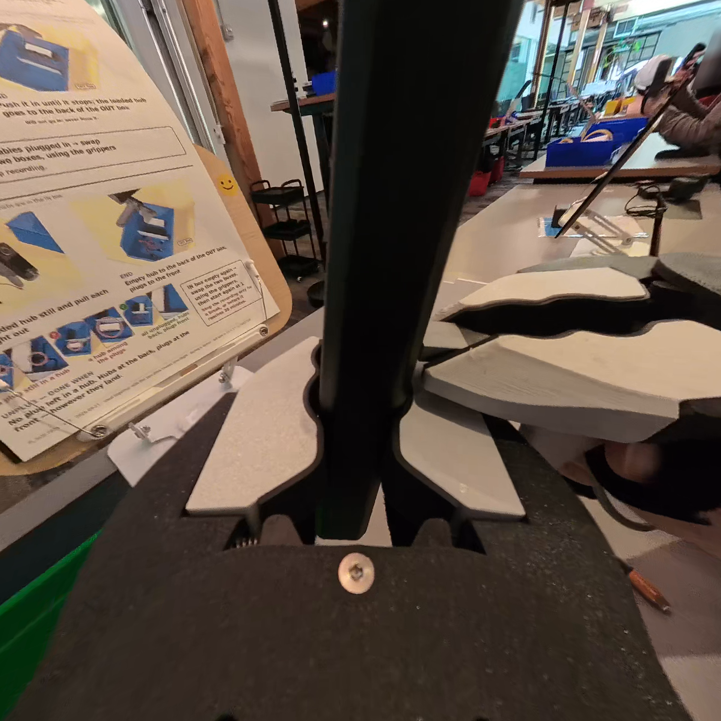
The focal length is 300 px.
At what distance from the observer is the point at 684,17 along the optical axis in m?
4.07

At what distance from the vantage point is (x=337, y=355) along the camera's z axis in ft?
0.23

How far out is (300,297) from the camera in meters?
2.40

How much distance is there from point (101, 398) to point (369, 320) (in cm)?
33.4

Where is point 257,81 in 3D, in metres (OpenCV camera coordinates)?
(-1.450, -3.908, 4.240)

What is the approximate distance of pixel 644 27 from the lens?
4432 millimetres

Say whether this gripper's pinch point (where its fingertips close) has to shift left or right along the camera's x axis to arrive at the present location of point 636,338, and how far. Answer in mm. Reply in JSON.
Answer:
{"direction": "right", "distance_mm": 76}

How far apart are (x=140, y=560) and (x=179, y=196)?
38.5 cm

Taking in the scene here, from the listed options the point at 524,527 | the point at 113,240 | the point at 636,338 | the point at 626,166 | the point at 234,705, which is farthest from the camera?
the point at 626,166

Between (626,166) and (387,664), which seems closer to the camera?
(387,664)

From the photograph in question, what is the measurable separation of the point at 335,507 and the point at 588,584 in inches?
2.78

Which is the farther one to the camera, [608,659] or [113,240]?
[113,240]

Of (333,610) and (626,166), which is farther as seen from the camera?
(626,166)

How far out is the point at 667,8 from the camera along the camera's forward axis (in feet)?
13.75

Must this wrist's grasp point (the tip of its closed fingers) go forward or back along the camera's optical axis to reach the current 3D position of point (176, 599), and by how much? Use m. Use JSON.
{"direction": "back", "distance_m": 0.098}

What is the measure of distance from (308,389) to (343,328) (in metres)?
0.04

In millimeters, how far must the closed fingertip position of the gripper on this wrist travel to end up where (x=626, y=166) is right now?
1968

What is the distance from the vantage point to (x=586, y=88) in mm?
4825

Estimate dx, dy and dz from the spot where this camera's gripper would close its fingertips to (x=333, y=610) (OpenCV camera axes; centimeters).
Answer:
(-0.3, 4.6, -9.9)

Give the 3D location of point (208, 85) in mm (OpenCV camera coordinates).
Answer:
(-1135, -2057, 2265)

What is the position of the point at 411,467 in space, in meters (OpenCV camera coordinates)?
(0.012, 0.025, 0.071)

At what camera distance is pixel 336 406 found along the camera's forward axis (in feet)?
0.26

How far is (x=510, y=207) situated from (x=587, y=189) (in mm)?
417

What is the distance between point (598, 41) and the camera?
463.7 cm

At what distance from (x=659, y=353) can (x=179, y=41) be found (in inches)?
205.37

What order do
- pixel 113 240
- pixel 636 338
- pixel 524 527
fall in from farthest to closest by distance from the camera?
pixel 113 240
pixel 636 338
pixel 524 527

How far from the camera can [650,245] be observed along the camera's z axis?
853 millimetres
